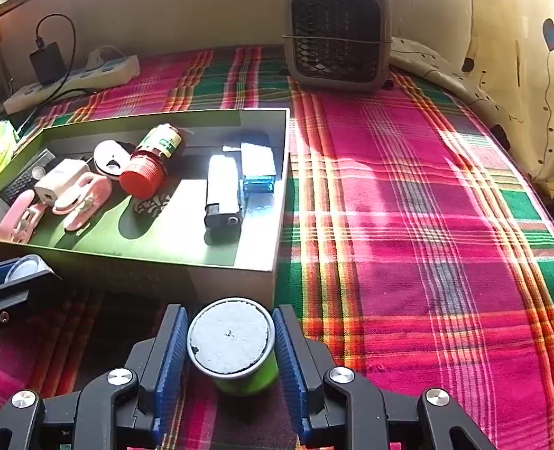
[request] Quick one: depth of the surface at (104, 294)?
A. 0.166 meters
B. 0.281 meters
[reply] A
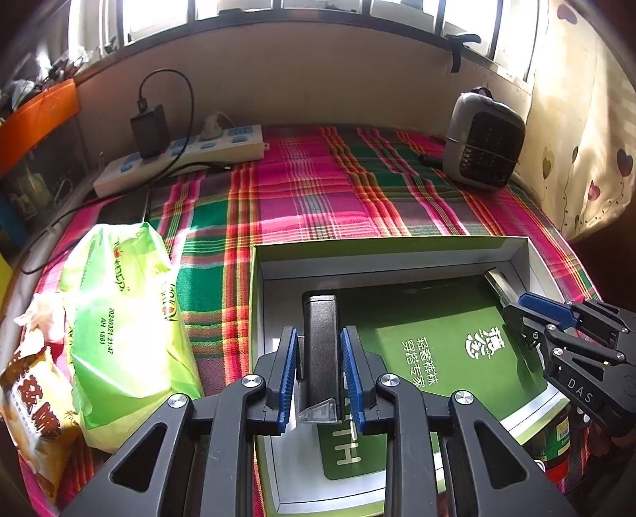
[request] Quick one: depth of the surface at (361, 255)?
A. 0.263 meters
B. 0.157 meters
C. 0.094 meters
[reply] B
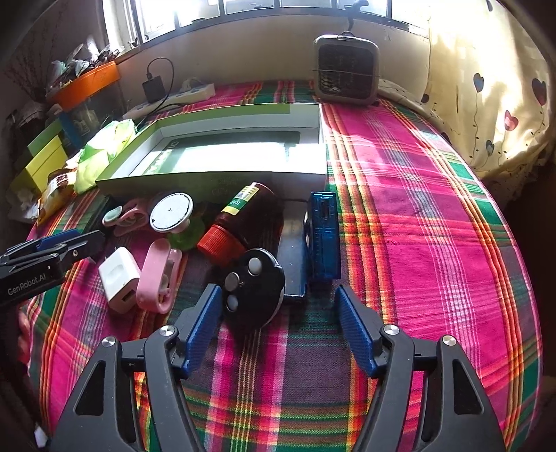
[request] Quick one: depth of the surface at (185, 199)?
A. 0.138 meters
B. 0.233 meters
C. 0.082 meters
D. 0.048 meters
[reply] A
